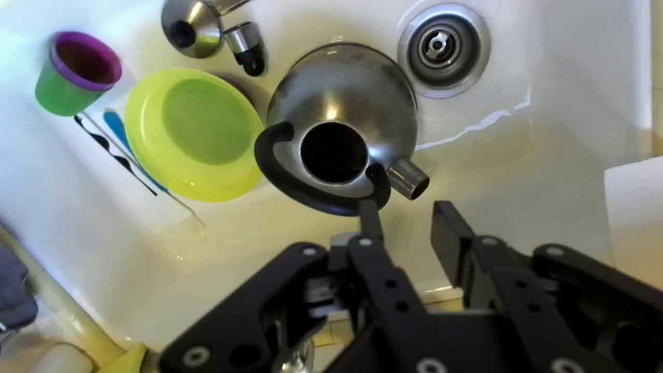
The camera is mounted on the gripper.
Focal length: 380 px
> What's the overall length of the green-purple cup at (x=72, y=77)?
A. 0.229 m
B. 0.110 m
B
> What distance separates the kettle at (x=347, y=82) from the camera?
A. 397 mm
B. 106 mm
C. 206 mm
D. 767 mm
A
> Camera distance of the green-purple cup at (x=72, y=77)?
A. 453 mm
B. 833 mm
A
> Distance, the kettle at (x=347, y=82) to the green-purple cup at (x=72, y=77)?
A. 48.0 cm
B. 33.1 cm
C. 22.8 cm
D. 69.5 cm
B
